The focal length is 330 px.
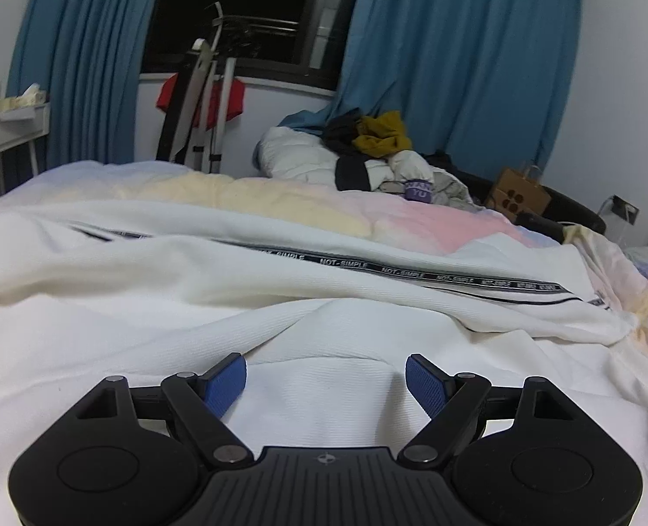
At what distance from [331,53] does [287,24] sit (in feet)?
0.977

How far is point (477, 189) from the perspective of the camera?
1716mm

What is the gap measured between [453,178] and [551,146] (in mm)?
1222

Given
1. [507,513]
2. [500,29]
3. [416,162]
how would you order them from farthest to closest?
[500,29], [416,162], [507,513]

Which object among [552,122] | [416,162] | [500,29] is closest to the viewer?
[416,162]

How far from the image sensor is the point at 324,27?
1.446m

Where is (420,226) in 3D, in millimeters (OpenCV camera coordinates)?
(153, -58, 507)

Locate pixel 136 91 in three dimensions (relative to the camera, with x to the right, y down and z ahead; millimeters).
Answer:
(-909, -849, 1248)

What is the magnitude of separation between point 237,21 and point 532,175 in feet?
5.259

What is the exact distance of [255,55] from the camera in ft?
4.796

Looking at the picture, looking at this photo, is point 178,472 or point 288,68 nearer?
point 178,472

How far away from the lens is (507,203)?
1.594 metres

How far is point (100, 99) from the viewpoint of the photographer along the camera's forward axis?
3.919ft

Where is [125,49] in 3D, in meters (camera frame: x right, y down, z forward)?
(-0.945, -1.040, 1.102)

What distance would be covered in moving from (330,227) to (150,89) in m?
1.464

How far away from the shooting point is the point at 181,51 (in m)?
1.336

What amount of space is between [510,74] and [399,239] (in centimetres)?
180.7

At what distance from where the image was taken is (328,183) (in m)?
1.067

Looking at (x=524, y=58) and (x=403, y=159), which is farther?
(x=524, y=58)

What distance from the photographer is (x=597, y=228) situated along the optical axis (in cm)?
130.6

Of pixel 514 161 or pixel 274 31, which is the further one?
pixel 514 161

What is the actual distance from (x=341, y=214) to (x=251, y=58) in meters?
1.410

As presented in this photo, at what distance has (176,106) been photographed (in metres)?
0.754
